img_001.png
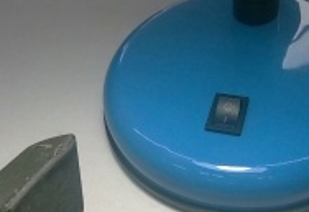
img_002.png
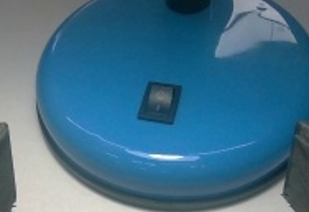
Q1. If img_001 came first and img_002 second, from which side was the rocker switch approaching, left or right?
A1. right

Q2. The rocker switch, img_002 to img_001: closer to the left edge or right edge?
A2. right edge

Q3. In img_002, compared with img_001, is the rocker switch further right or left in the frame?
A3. left

